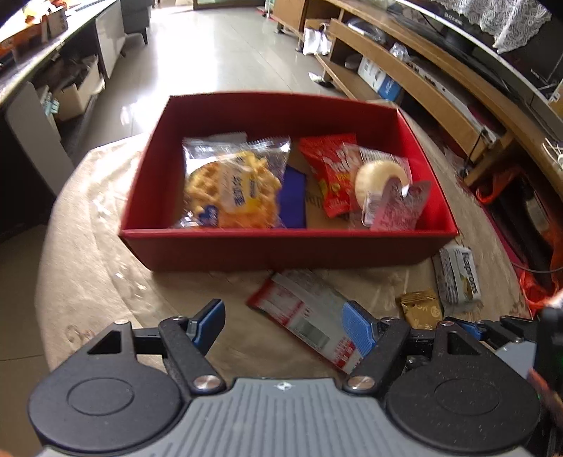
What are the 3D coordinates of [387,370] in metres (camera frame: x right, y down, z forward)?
(0.030, 0.037, 0.065)

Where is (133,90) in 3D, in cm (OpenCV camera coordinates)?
(-59.2, -60.4, 77.1)

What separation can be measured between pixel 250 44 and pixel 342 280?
1380mm

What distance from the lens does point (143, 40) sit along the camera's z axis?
3.461ft

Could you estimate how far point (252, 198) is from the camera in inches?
7.78

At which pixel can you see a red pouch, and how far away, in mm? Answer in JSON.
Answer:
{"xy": [333, 172], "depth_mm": 258}

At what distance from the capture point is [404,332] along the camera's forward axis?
87 mm

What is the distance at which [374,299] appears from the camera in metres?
0.23

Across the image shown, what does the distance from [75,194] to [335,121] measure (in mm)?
327

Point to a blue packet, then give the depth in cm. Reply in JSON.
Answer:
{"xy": [294, 200], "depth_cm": 25.0}

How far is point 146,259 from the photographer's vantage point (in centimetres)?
18.9

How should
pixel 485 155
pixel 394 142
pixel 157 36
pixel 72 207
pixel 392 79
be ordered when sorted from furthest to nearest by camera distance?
pixel 157 36
pixel 392 79
pixel 485 155
pixel 394 142
pixel 72 207

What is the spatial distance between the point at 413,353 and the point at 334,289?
0.15 meters

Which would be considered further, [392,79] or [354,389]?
[392,79]

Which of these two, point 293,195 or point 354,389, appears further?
point 293,195

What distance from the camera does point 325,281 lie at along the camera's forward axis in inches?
9.26

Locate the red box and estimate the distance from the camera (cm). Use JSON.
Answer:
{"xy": [282, 246], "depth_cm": 18.6}

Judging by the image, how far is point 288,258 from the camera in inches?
8.18

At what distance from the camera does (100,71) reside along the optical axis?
0.59m

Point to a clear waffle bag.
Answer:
(232, 186)

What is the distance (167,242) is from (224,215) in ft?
0.16

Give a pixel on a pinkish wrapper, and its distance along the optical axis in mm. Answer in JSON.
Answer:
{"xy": [401, 208], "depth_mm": 212}
